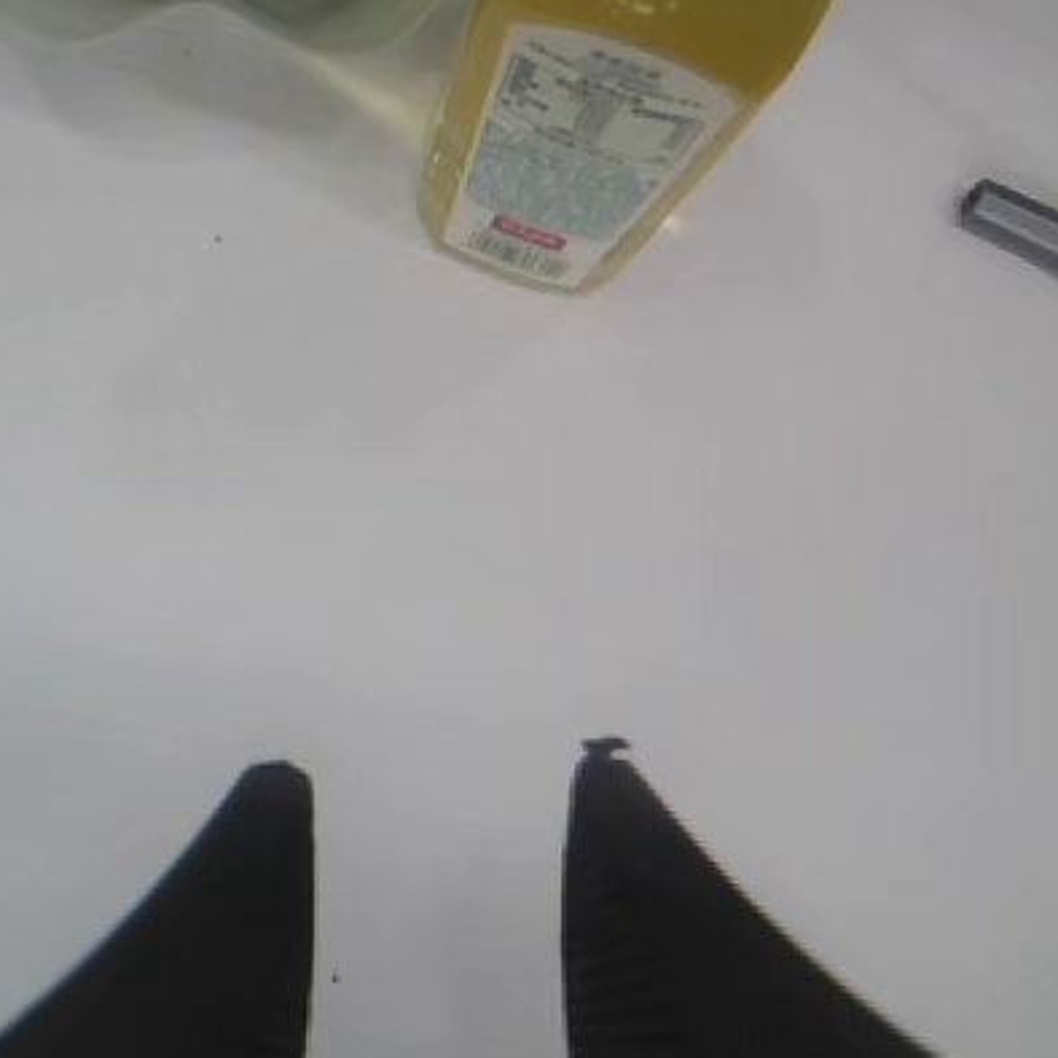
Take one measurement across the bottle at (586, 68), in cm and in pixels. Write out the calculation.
Actual size ≈ 5.6 cm
Opposite edges: (461, 35), (752, 113)
Apparent size = sqrt((752 - 461)^2 + (113 - 35)^2) = 301 px
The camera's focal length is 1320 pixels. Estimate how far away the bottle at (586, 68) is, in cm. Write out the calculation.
Depth = focal length * actual size / apparent size = 1320 * 5.6 / 301 = 24.6 cm
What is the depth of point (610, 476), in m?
0.343
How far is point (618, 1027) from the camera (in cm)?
9.5
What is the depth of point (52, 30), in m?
0.291
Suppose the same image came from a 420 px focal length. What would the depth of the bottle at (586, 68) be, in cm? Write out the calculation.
Depth = focal length * actual size / apparent size = 420 * 5.6 / 301 = 7.8 cm
